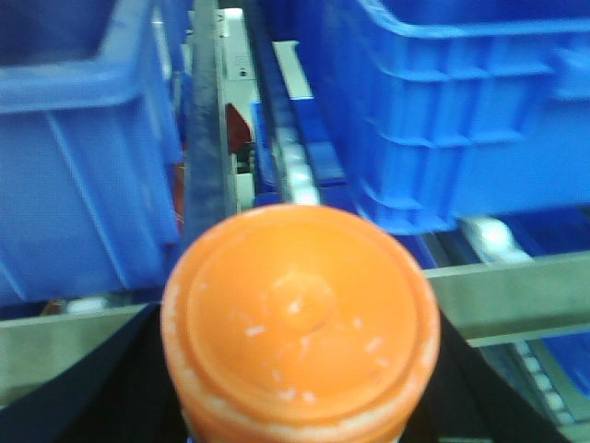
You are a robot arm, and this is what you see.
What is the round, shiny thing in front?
An orange cap or knob
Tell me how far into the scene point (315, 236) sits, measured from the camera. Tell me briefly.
The camera is 90 mm from point (315, 236).
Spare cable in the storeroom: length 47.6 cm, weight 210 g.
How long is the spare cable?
The spare cable is 47.6 cm long.
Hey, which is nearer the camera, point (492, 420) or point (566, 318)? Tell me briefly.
Closer: point (492, 420)
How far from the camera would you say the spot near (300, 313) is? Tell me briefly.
That's 80 mm.
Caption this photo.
Orange knob-like object before blue bins
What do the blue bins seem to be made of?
The blue bins seem to be made of plastic.
